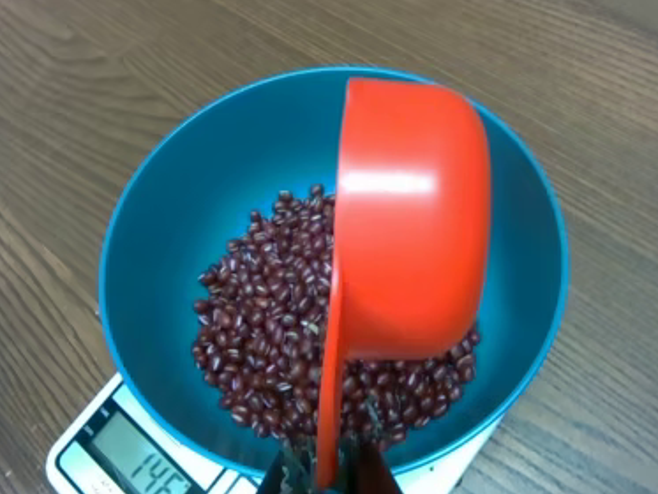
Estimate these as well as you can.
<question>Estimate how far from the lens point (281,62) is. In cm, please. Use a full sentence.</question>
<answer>Point (281,62) appears at a camera distance of 39.9 centimeters.</answer>
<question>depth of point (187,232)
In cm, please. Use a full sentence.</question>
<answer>The range from the camera to point (187,232) is 26.0 centimeters.</answer>
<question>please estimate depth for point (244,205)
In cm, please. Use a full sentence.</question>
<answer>The range from the camera to point (244,205) is 28.0 centimeters.</answer>
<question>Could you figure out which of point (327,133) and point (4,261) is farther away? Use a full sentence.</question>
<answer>In terms of distance to the camera, between point (327,133) and point (4,261) the larger belongs to point (4,261).</answer>
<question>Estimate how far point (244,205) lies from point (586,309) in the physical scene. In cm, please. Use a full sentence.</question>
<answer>The estimated distance from point (244,205) to point (586,309) is 18.2 centimeters.</answer>
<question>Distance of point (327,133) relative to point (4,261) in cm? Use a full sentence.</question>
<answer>Taking depth into account, point (4,261) and point (327,133) are 21.3 centimeters apart.</answer>
